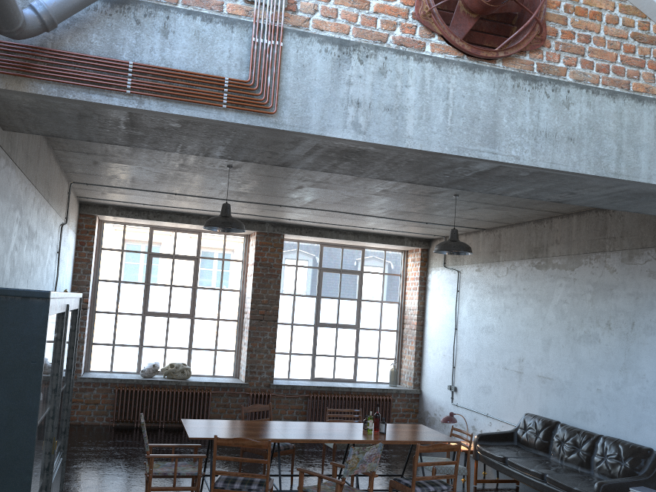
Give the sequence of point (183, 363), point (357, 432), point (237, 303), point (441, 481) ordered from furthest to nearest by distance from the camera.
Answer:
point (237, 303) > point (183, 363) > point (357, 432) > point (441, 481)

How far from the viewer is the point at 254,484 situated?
6511 mm

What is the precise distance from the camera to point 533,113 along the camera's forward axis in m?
4.76

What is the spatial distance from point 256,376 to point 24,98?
9.14 metres

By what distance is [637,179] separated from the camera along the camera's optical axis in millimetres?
4991

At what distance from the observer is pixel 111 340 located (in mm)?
12424

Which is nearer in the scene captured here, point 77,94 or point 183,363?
point 77,94

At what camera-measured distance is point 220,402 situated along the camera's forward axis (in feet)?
39.9

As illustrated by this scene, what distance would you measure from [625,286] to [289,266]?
6.99 metres

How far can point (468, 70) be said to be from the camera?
464 cm

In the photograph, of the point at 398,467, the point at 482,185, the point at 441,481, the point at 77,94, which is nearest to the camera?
the point at 77,94

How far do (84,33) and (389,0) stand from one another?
205 centimetres

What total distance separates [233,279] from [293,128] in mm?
9216

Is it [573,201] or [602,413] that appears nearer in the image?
[573,201]

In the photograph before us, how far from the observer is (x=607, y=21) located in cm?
514

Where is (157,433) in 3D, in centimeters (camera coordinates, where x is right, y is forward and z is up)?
(-290, 1112, -320)

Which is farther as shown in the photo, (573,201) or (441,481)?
(441,481)

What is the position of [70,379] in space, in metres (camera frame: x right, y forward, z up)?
(-2.10, 5.32, -1.09)

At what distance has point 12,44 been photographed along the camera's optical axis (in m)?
3.76

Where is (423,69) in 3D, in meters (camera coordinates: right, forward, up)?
(0.65, 4.53, 1.21)

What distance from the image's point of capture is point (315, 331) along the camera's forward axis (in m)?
13.6

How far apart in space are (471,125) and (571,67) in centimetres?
105

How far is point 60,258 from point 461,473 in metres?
6.15
